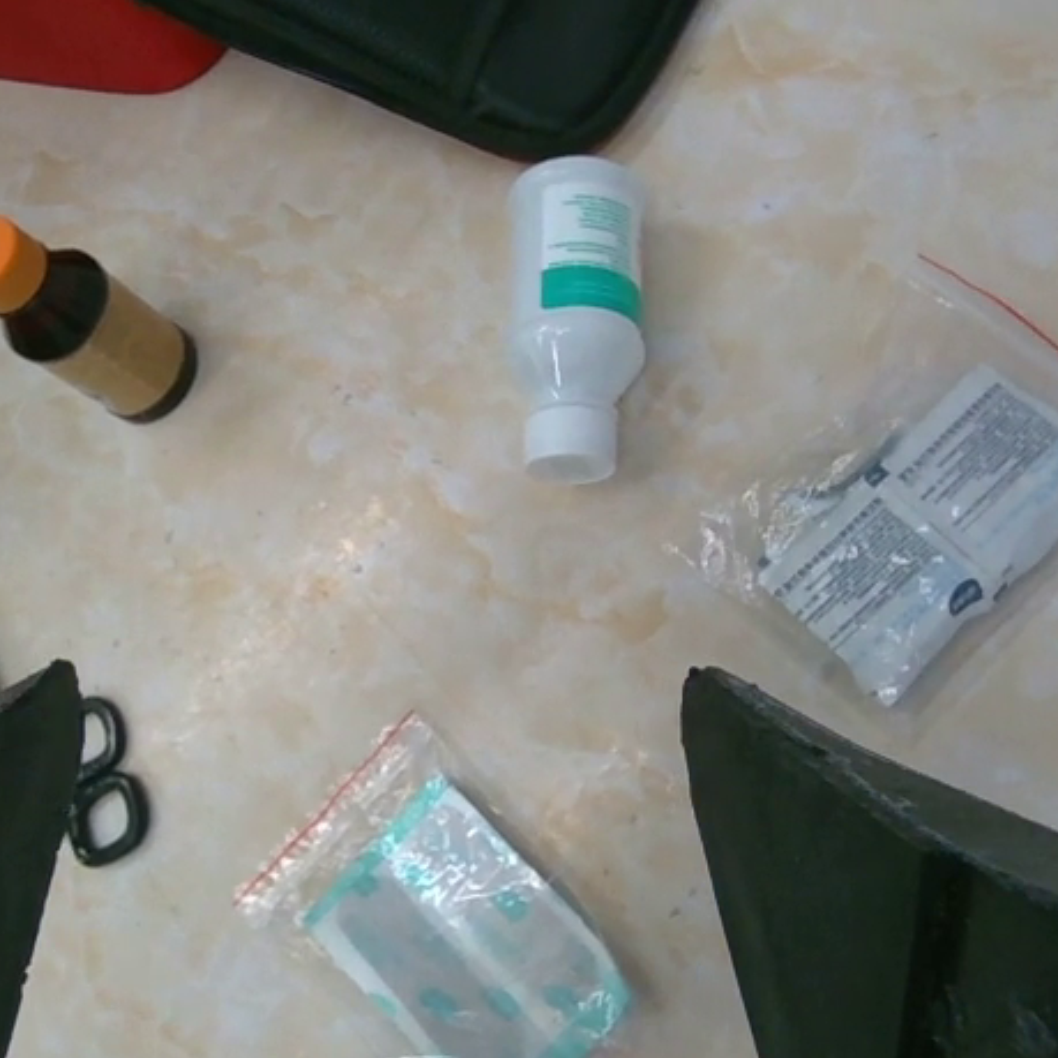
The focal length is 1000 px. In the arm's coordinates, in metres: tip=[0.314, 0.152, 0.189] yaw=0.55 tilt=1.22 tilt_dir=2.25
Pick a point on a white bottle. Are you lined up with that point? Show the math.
White bottle: at (579, 194)
Spot straight below the gripper: (582, 795)
Gap right in the image ≈ 0.019 m
Gap up in the image ≈ 0.180 m
Image right, in the arm's axes = (cos(yaw), sin(yaw)) = (cos(0.55), sin(0.55)) = (0.853, 0.523)
Image up, in the arm's axes = (-sin(yaw), cos(yaw)) = (-0.523, 0.853)
Move = gap right × image right + gap up × image up = 0.019 × (0.853, 0.523) + 0.180 × (-0.523, 0.853) = (-0.078, 0.163) m
Target = tip + move = (0.314, 0.152) + (-0.078, 0.163) = (0.236, 0.315) m
Length of the move = √((-0.078)² + 0.163²) = 0.181 m
Lined up (within 0.02 m)? 0.181 ≥ 0.02, so no
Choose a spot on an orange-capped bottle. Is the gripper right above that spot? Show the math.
Orange-capped bottle: at (91, 333)
Spot straight below the gripper: (582, 795)
Gap right in the image ≈ -0.155 m
Gap up in the image ≈ 0.158 m
Image right, in the arm's axes = (cos(yaw), sin(yaw)) = (cos(0.55), sin(0.55)) = (0.853, 0.523)
Image up, in the arm's axes = (-sin(yaw), cos(yaw)) = (-0.523, 0.853)
Move = gap right × image right + gap up × image up = -0.155 × (0.853, 0.523) + 0.158 × (-0.523, 0.853) = (-0.215, 0.054) m
Target = tip + move = (0.314, 0.152) + (-0.215, 0.054) = (0.099, 0.206) m
Length of the move = √((-0.215)² + 0.054²) = 0.222 m
Lined up (within 0.02 m)? 0.222 ≥ 0.02, so no
